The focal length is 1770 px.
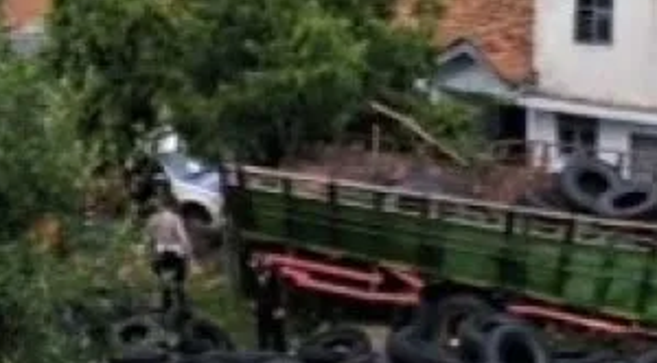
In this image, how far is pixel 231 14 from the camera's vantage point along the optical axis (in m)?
18.1

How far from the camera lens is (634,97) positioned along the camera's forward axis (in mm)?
22631

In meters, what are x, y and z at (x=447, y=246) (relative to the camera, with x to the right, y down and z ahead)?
(1.14, 0.62, 16.90)

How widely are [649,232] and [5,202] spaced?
6.80 m

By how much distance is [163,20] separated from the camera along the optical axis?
1881cm

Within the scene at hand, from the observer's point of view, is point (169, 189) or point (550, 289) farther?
point (169, 189)

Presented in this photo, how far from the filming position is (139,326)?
16464 mm

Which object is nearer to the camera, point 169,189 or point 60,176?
point 60,176

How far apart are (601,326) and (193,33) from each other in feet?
16.8

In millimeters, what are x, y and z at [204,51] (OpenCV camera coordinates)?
(-1264, -1335, 18256)

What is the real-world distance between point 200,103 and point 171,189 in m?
3.11

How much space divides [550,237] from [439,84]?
7.55 m

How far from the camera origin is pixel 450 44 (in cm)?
2366

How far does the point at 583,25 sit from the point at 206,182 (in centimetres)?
551

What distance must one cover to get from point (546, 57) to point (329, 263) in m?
6.91

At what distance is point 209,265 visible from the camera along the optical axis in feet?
65.1

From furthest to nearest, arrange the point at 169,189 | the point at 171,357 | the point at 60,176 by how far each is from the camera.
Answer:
the point at 169,189 > the point at 171,357 > the point at 60,176

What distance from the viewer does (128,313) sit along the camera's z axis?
16355 mm

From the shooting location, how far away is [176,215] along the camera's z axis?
18.6 meters

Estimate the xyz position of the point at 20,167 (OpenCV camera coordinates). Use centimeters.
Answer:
(-195, -9, 1146)

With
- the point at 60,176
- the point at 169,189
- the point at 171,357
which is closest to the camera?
the point at 60,176

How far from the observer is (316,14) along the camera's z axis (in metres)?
17.8

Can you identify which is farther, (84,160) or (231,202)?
(231,202)
